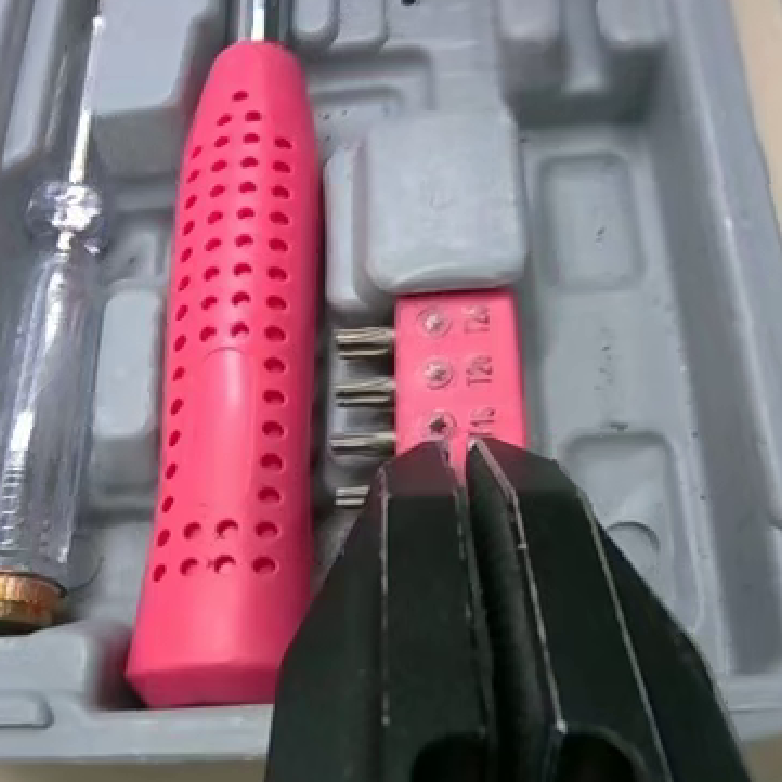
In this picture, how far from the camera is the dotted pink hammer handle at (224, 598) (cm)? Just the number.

10.0

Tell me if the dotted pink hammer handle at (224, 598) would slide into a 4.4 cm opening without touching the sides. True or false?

true

